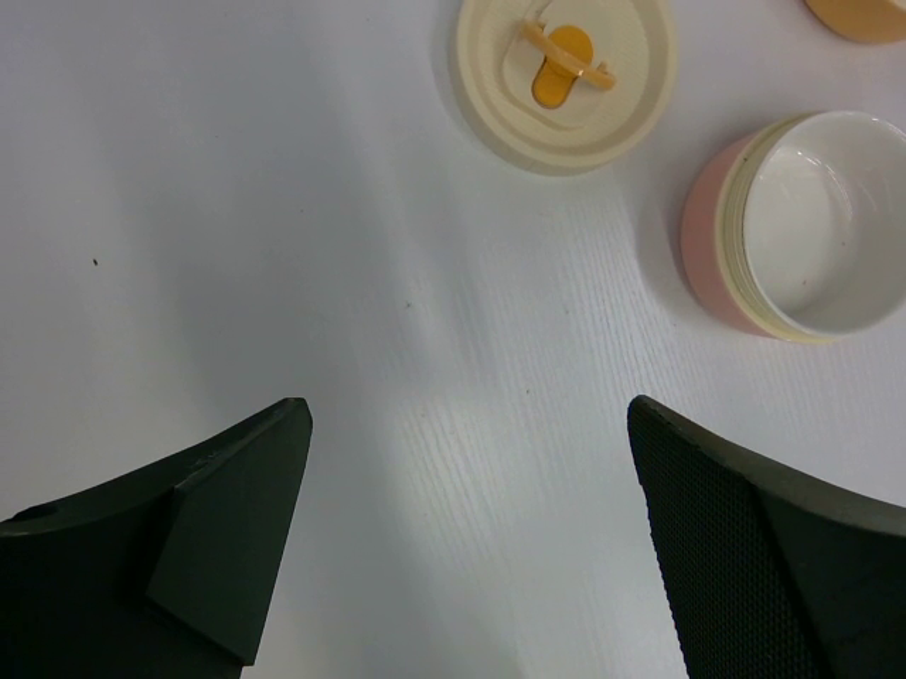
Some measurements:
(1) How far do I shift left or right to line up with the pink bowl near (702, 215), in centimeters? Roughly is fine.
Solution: Something like 12 centimeters right.
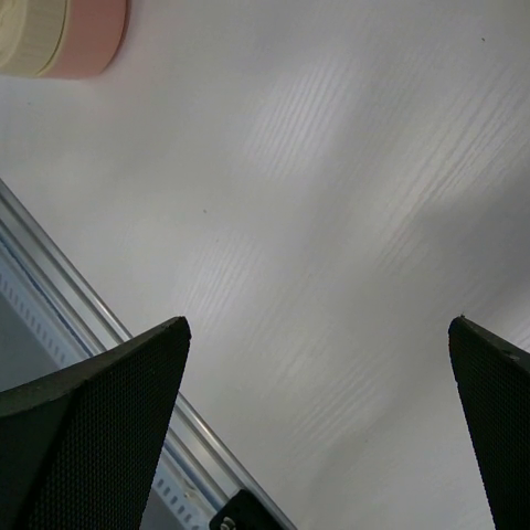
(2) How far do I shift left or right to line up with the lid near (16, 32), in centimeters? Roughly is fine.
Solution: Something like 17 centimeters left.
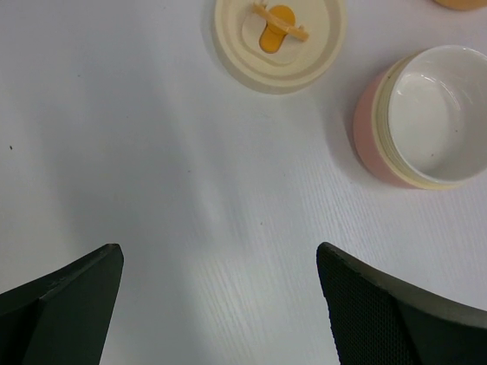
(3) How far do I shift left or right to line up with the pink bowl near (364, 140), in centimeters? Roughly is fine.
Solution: Something like 13 centimeters right.
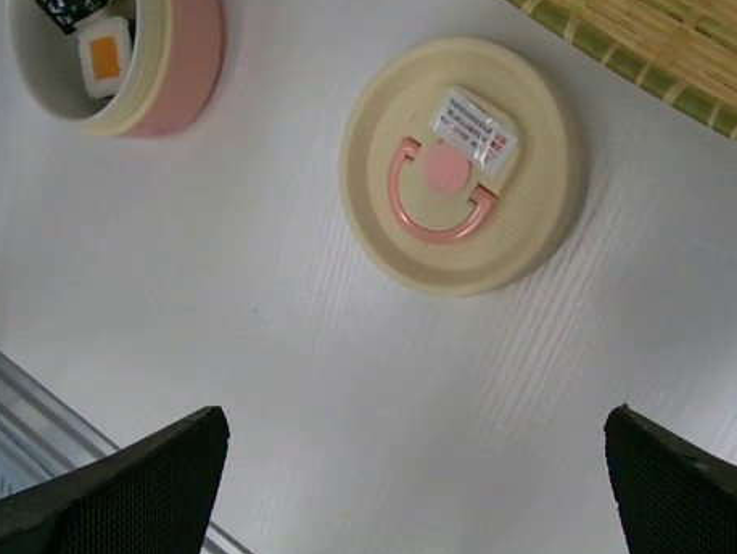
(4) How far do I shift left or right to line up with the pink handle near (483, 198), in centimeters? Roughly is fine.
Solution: Something like 3 centimeters right.
